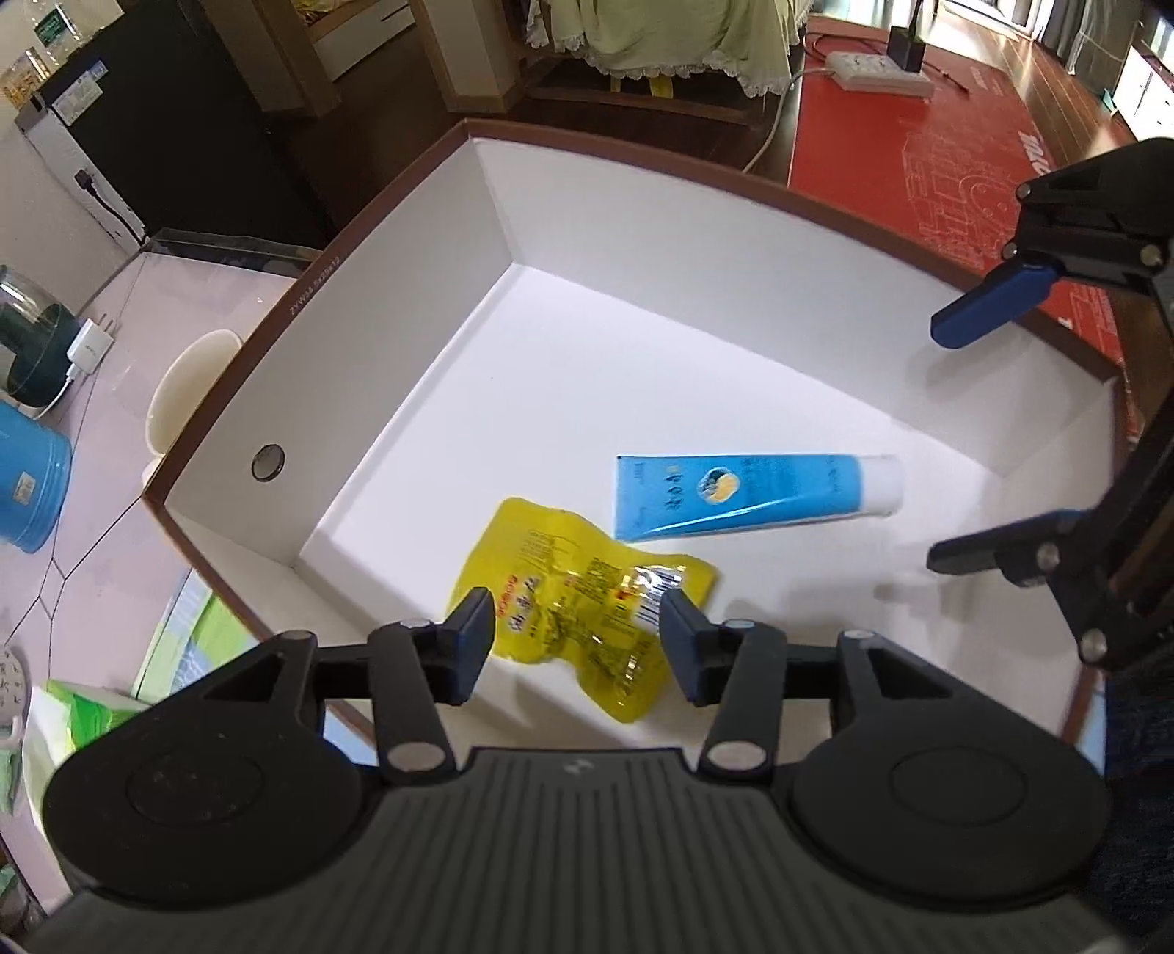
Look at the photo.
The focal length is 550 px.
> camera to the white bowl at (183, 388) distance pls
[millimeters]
261 millimeters
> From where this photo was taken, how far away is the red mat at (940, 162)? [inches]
18 inches
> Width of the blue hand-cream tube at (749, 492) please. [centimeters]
4 centimeters
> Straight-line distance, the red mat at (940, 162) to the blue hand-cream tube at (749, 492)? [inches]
22 inches
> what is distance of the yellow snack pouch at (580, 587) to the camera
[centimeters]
24 centimeters
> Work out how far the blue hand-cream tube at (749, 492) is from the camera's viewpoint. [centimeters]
25 centimeters
